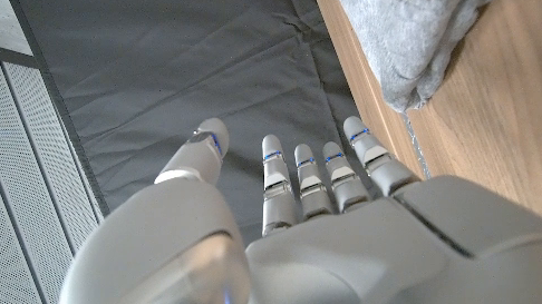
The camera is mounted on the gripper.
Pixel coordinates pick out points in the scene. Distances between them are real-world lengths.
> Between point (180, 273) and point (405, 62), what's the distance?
16.6 cm
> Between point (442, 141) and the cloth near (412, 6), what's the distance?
15.9 cm
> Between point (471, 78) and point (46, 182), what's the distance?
174.9 cm
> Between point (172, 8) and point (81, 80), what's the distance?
35.5 cm
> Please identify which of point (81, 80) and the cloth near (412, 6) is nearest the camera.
the cloth near (412, 6)
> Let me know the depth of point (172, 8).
65.9 cm
